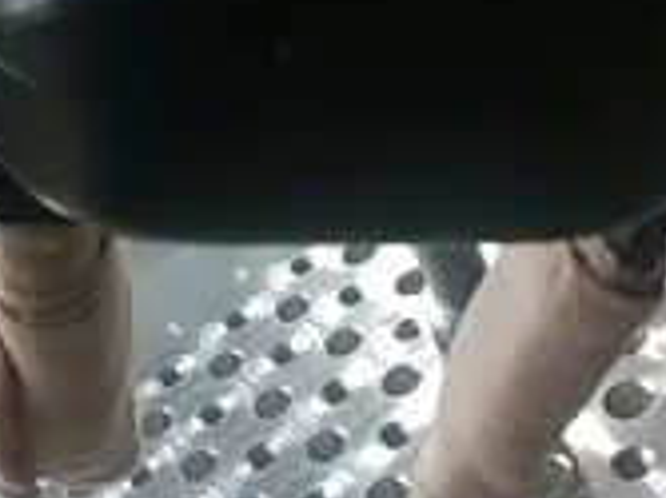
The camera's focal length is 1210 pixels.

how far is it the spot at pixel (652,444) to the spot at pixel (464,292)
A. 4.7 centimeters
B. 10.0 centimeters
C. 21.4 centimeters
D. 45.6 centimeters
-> A
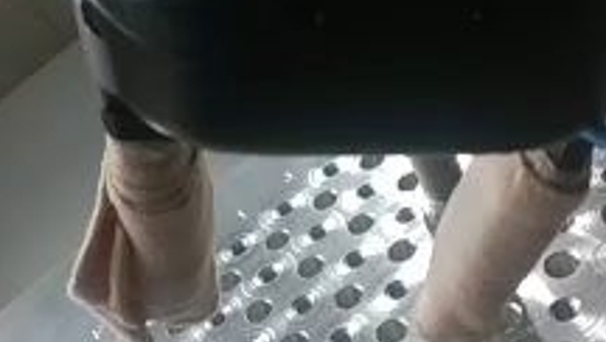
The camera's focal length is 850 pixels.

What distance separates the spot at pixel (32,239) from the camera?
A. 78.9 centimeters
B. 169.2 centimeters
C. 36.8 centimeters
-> B
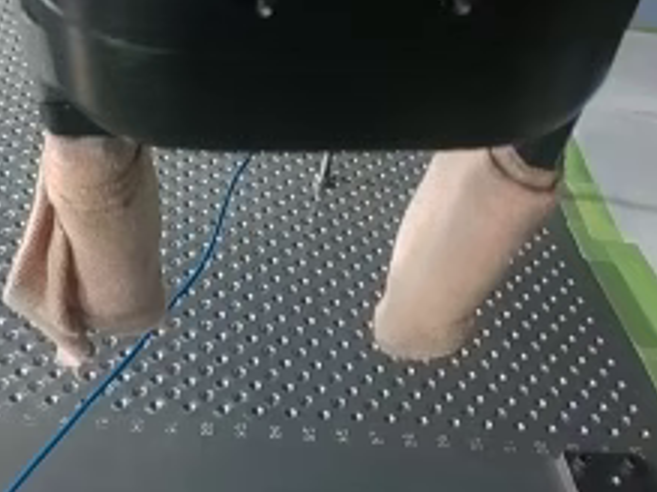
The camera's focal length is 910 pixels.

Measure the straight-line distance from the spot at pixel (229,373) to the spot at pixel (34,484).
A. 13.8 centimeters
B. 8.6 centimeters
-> A
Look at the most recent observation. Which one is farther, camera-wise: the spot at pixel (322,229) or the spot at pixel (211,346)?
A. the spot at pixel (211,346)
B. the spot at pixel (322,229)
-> B
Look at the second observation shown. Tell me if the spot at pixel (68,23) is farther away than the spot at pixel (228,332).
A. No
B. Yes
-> B
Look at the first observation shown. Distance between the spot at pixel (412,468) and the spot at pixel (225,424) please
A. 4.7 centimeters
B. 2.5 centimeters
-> A
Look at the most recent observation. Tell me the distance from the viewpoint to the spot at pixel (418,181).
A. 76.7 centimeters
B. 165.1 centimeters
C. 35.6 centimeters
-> A
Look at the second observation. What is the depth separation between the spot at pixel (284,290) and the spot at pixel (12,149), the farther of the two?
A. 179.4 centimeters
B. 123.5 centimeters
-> A
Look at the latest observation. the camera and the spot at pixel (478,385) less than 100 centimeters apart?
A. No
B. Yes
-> B
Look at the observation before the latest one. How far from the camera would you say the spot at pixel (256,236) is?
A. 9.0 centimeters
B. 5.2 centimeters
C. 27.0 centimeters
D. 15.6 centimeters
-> C
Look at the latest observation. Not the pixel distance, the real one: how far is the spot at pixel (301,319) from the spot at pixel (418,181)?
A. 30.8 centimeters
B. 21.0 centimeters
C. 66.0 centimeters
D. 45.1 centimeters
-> B
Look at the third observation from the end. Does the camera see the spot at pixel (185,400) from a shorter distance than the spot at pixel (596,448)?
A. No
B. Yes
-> A
